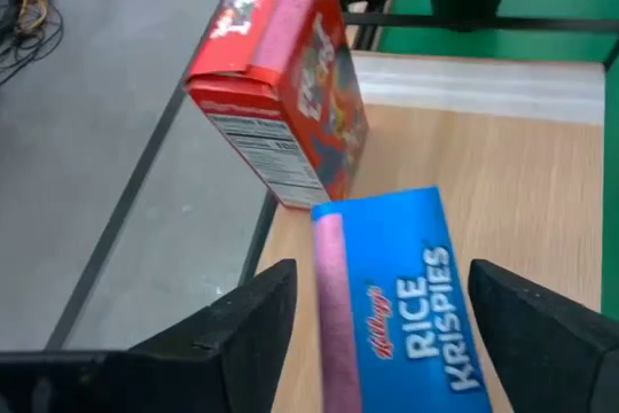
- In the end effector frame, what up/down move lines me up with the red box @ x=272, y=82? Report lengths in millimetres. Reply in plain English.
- Aligning the fingers with the red box @ x=272, y=82, as seen in the wrist camera, takes a vertical move of 53 millimetres up.
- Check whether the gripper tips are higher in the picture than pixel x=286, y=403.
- Yes.
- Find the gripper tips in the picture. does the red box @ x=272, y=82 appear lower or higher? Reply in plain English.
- The red box @ x=272, y=82 is higher in the picture.
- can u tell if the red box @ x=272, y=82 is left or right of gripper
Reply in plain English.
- With the gripper as reference, the red box @ x=272, y=82 sits to the left.
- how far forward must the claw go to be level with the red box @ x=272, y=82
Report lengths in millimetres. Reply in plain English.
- To be level with the red box @ x=272, y=82, the gripper must still advance 44 millimetres.
